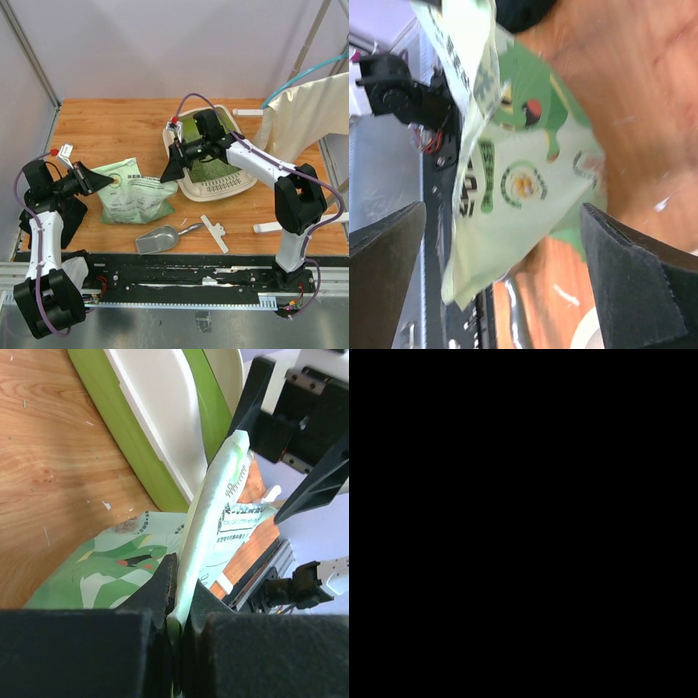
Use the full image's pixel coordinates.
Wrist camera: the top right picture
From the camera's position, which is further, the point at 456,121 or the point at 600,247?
the point at 456,121

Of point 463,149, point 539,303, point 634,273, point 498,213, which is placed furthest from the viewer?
point 539,303

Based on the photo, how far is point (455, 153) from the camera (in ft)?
1.51

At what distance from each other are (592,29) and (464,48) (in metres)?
0.25

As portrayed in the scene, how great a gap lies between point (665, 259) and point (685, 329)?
1.8cm

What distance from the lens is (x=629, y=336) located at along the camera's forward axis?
88 millimetres

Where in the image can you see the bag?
(501, 182)

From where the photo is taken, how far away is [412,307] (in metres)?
0.48

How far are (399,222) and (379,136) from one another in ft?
2.14

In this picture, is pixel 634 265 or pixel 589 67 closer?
pixel 634 265

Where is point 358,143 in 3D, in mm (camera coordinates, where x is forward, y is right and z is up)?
(757, -453, 85)

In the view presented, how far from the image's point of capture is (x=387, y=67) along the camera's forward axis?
393 mm

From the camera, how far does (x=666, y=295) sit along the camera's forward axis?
0.222ft

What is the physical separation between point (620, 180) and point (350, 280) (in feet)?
0.85

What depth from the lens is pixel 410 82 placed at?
1.328 feet

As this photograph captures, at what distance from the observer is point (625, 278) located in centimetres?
9.2

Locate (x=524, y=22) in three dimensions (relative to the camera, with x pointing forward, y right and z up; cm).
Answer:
(38.8, 0.1, 21.1)

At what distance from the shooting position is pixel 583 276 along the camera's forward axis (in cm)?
29.8
